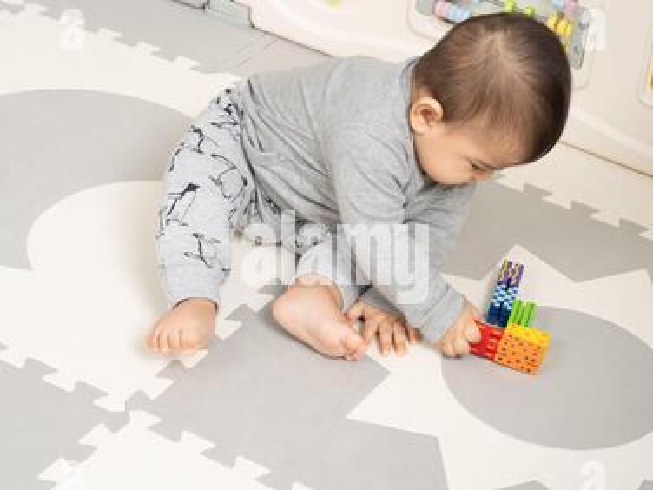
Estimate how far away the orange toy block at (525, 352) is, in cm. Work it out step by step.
Edge pixels: (499, 340), (545, 356)
Actual size ≈ 4.6 cm
Apparent size = √((545 − 499)² + (356 − 340)²) = 49 px
Focal length ≈ 1140 px
Depth = focal length × actual size ÷ apparent size = 1140 × 4.6 ÷ 49 = 107.0 cm
